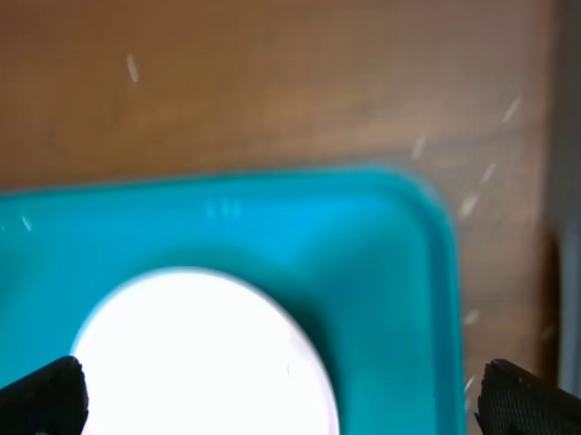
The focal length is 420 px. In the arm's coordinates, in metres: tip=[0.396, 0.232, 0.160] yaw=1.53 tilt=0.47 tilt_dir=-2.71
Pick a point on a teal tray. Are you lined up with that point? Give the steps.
Teal tray: pixel (334, 237)
Spot straight below the gripper: (343, 282)
Offset right in the picture ~ -0.005 m
Offset up in the picture ~ 0.028 m
Picture right, in the arm's axes = (cos(yaw), sin(yaw)) = (cos(1.53), sin(1.53)) = (0.041, 0.999)
Picture up, in the arm's axes = (-sin(yaw), cos(yaw)) = (-0.999, 0.041)
Move = offset right * picture right + offset up * picture up = -0.005 * (0.041, 0.999) + 0.028 * (-0.999, 0.041) = (-0.028, -0.004) m
New position = tip + move = (0.396, 0.232) + (-0.028, -0.004) = (0.368, 0.228) m
Distance to move = sqrt((-0.028)**2 + (-0.004)**2) = 0.028 m
Lined up (within 0.02 m)? 0.028 >= 0.02, so no
